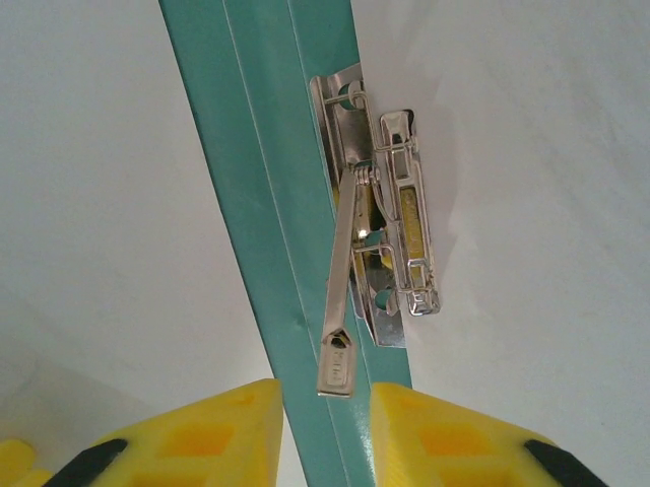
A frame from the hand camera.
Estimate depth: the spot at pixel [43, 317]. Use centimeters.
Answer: 17.3 centimeters
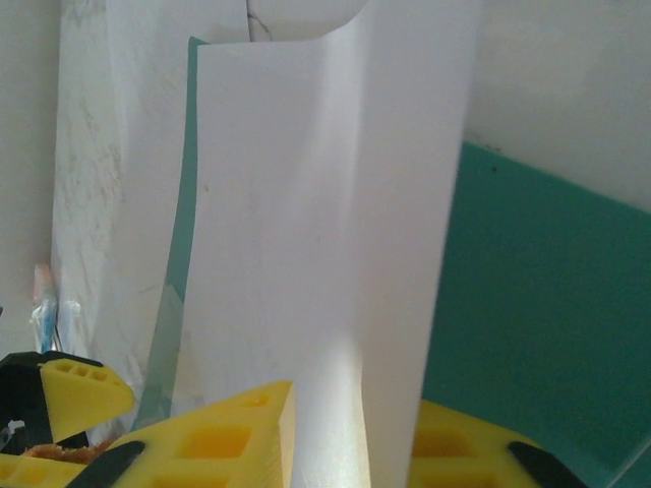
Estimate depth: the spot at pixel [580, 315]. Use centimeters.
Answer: 8.6 centimeters
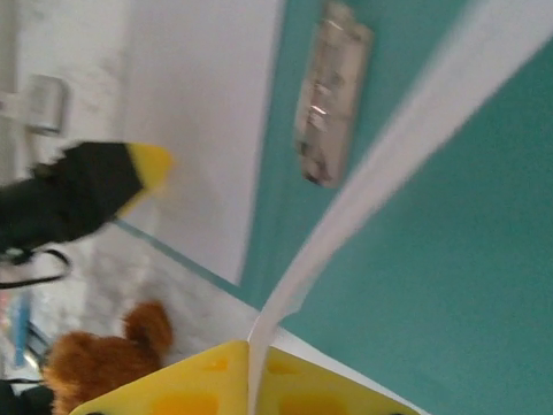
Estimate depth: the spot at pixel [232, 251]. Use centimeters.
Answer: 35.7 centimeters
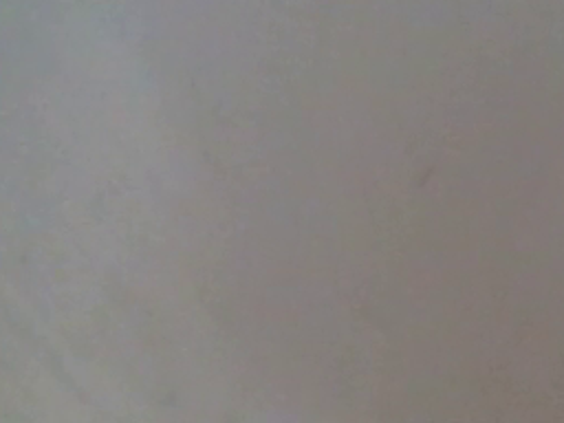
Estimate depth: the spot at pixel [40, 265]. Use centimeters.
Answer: 15.2 centimeters
